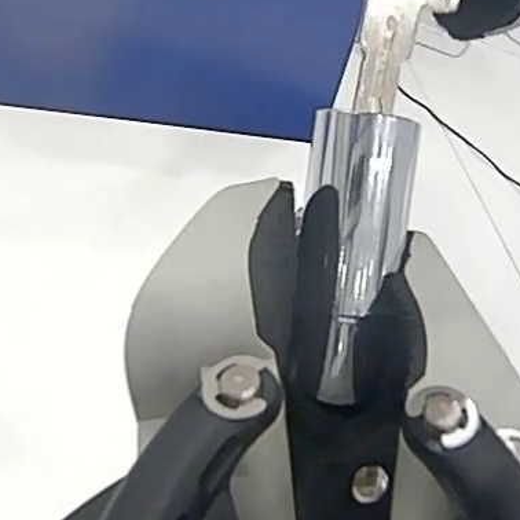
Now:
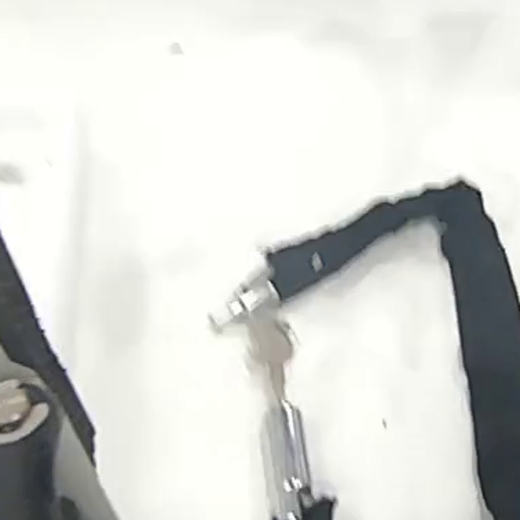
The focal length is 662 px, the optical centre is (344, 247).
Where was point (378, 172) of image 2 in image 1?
hidden
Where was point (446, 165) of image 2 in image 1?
hidden
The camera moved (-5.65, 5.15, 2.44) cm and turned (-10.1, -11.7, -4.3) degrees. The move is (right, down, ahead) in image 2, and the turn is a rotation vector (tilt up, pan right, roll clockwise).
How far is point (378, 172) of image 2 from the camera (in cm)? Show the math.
Match in image 1: hidden, so can't triangulate
Estimated depth ≈ 40.8 cm
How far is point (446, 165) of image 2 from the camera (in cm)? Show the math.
Match in image 1: hidden, so can't triangulate
Estimated depth ≈ 42.4 cm
